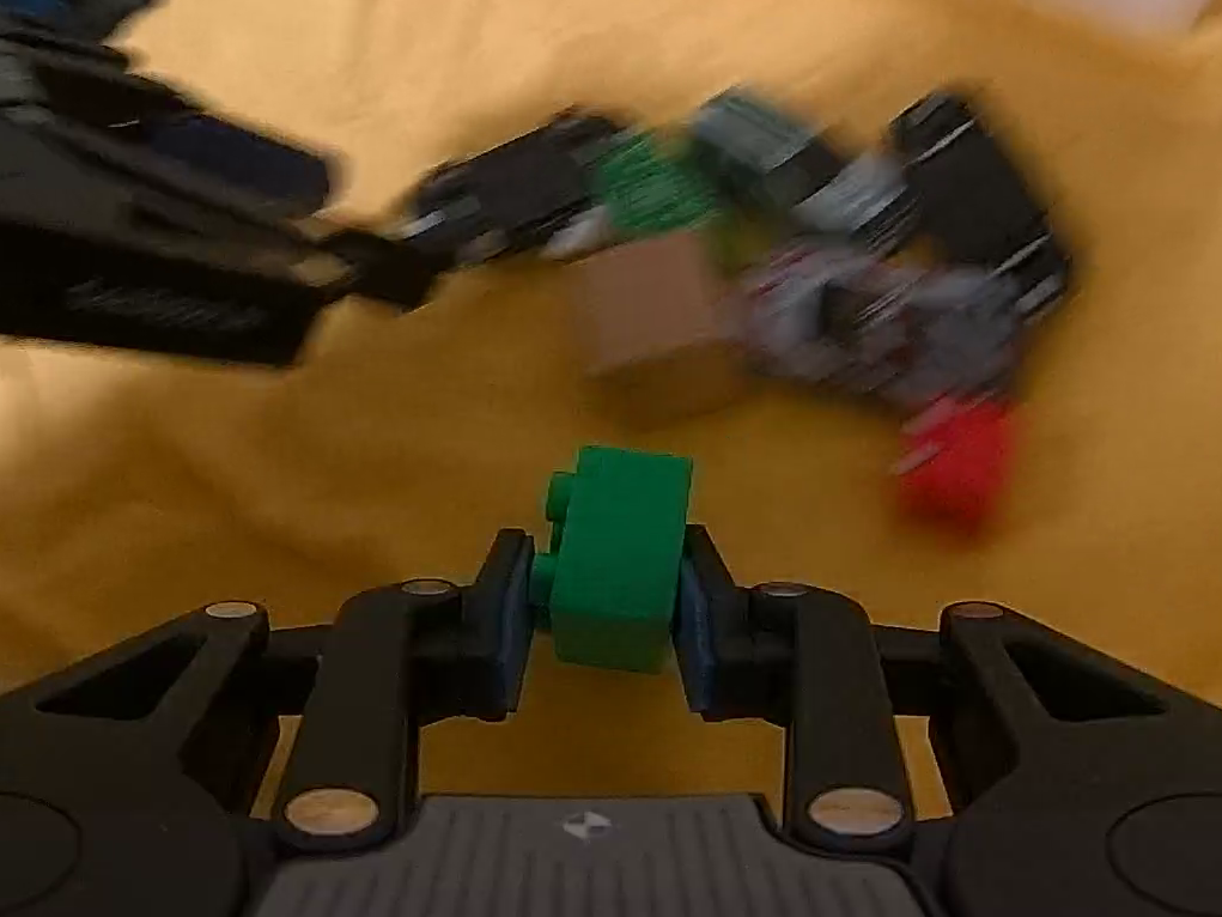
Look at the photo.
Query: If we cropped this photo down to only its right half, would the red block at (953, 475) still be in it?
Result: yes
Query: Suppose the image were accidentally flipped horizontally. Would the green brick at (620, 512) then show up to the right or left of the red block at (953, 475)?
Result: right
